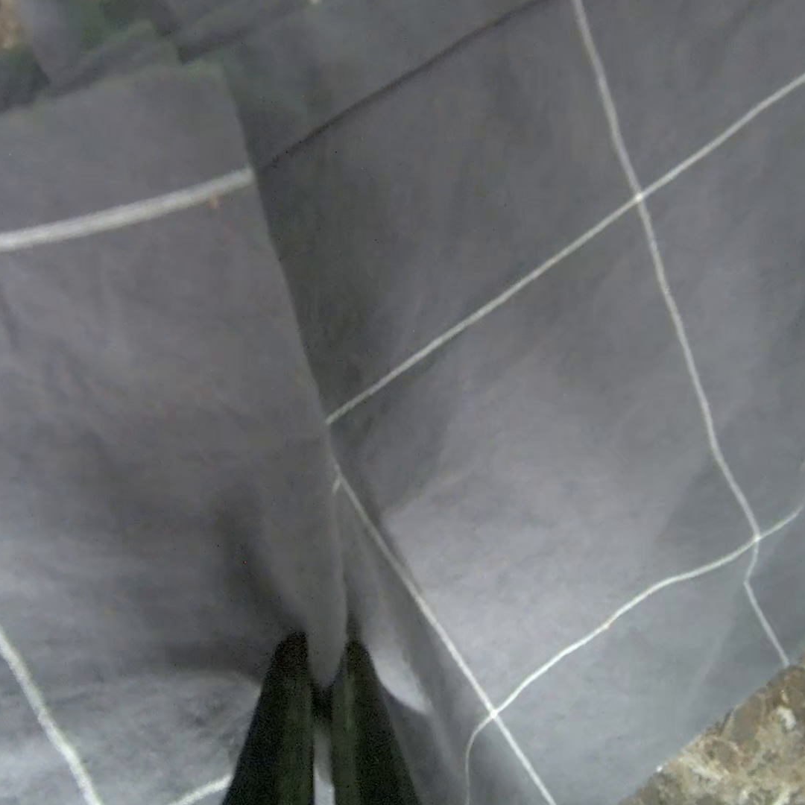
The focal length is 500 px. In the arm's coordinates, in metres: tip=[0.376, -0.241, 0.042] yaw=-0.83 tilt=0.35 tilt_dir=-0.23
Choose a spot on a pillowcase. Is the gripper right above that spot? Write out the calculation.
Pillowcase: pixel (634, 332)
Spot straight below the gripper: (333, 662)
Error right in the image ≈ 0.074 m
Error up in the image ≈ 0.054 m
Image right, in the arm's axes = (cos(yaw), sin(yaw)) = (cos(-0.83), sin(-0.83)) = (0.675, -0.738)
Image up, in the arm's axes = (-sin(yaw), cos(yaw)) = (0.738, 0.675)
Move = error right × image right + error up × image up = 0.074 × (0.675, -0.738) + 0.054 × (0.738, 0.675) = (0.090, -0.018) m
Goal = tip + move = (0.376, -0.241) + (0.090, -0.018) = (0.466, -0.259) m
Distance to move = √(0.090² + (-0.018)²) = 0.092 m
Lined up (within 0.02 m)? 0.092 ≥ 0.02, so no
